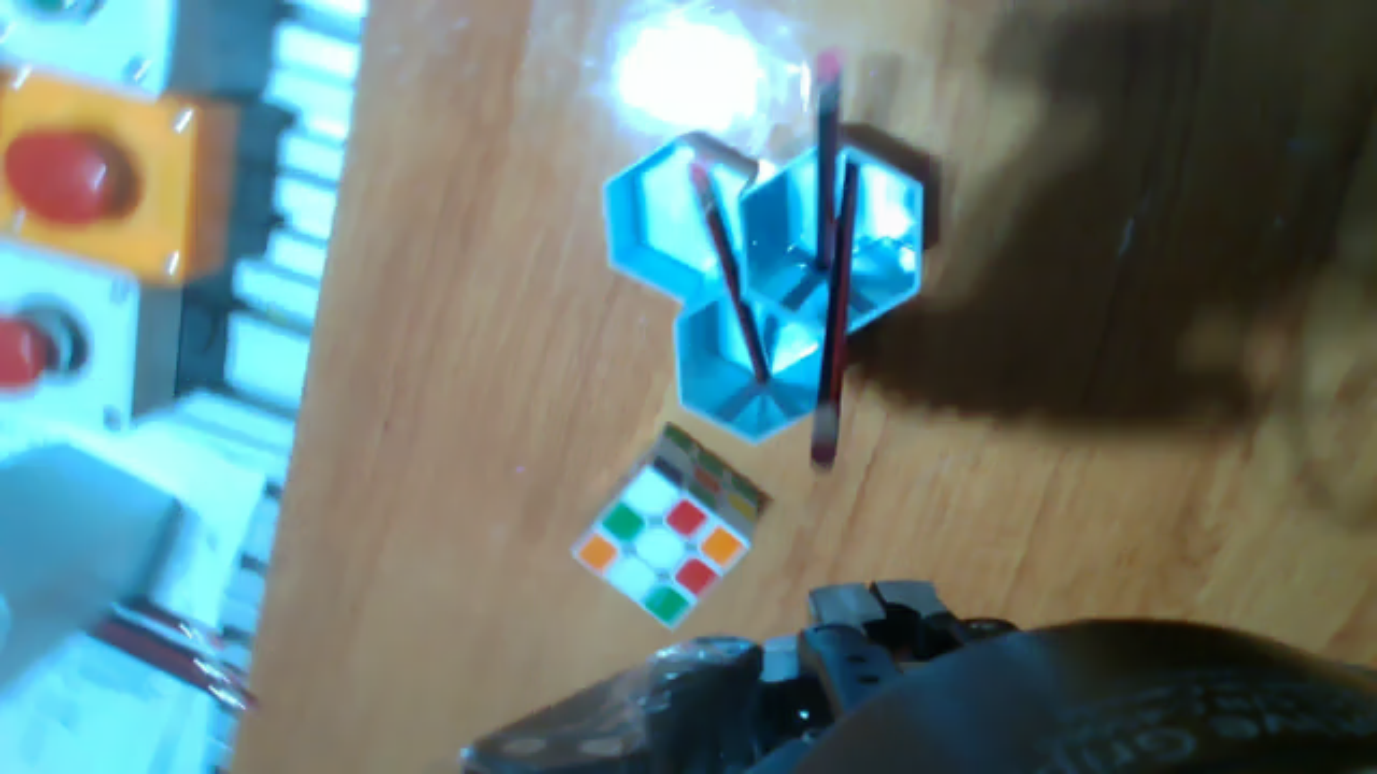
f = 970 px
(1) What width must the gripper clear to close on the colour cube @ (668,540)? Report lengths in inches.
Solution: 2.2 inches
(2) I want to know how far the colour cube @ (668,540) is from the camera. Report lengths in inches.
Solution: 16.0 inches
